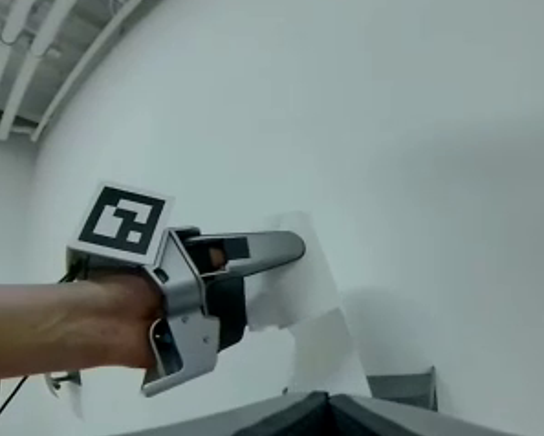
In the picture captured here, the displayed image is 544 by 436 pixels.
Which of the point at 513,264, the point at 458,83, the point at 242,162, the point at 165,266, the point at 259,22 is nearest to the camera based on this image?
the point at 165,266

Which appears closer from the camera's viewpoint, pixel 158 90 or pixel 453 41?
pixel 453 41

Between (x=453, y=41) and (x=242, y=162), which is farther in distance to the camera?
(x=242, y=162)

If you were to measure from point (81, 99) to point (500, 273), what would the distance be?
1894 mm

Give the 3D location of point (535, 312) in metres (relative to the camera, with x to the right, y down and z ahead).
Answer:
(0.298, 0.099, 0.216)

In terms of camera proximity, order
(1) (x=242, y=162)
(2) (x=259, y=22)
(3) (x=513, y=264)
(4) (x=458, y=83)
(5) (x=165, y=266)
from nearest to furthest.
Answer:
(5) (x=165, y=266) → (3) (x=513, y=264) → (4) (x=458, y=83) → (1) (x=242, y=162) → (2) (x=259, y=22)

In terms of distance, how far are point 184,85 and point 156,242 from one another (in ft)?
2.164

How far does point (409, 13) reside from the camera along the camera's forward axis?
395mm

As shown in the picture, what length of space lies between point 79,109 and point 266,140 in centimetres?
141.9

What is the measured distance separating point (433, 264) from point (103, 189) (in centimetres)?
35.1

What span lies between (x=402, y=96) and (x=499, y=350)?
372 mm

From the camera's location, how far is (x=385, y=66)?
0.398 meters

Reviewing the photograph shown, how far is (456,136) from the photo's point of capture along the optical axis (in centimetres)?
31.4

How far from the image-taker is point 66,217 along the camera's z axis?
3.635 ft

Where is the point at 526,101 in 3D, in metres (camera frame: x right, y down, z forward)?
(0.324, -0.170, 0.267)

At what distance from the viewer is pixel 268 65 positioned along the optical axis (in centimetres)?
54.9

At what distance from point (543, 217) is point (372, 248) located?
0.721 ft

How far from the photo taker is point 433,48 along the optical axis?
359 mm

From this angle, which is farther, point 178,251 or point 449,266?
point 449,266

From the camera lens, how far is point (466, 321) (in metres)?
0.261

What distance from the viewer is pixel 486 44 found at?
0.311m

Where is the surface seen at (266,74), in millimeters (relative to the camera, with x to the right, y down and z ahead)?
(-17, -290, 544)

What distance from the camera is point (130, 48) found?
1.101m
